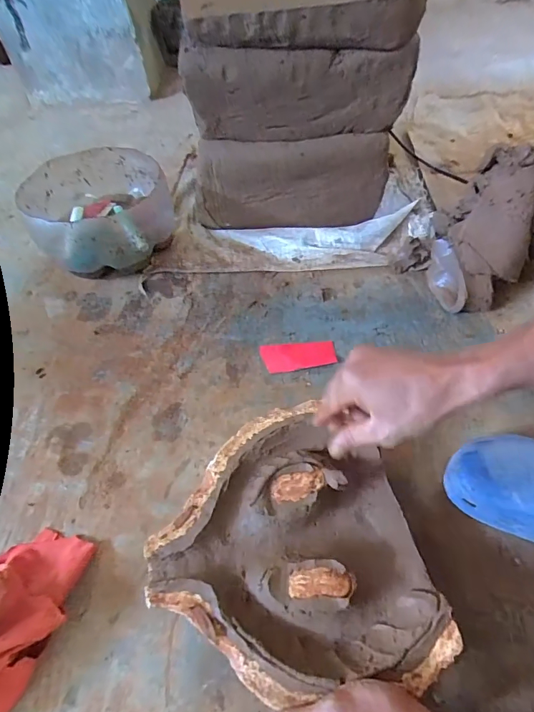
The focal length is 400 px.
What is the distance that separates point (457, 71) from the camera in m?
1.24

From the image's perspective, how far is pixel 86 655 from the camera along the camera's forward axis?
39.7cm

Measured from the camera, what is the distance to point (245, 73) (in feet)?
1.78

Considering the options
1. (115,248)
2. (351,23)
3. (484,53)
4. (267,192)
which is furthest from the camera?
(484,53)

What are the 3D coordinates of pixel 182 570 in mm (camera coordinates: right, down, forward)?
(-84, 214, 401)

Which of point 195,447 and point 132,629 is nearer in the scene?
point 132,629

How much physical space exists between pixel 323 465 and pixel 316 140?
0.49 m

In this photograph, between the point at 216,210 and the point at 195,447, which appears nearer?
the point at 195,447

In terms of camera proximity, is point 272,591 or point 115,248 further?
point 115,248

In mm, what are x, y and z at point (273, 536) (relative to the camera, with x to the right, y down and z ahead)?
(6, 187, 417)

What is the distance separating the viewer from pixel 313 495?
419 mm

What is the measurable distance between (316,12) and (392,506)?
56.9cm

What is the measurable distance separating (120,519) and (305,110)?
60.2cm

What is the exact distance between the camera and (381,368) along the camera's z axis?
1.158 ft

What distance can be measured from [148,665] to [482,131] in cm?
117.8

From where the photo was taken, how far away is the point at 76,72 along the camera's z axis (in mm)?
1100

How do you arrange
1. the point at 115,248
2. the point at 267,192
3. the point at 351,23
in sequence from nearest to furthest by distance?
the point at 351,23 < the point at 115,248 < the point at 267,192

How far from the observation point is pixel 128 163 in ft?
2.48

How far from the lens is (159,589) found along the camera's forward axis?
0.39 metres

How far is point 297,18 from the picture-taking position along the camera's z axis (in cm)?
47.9

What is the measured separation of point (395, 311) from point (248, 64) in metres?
0.41

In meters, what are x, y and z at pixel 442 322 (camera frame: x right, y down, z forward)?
(0.272, -0.051, 0.621)

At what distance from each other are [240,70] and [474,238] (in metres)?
0.40
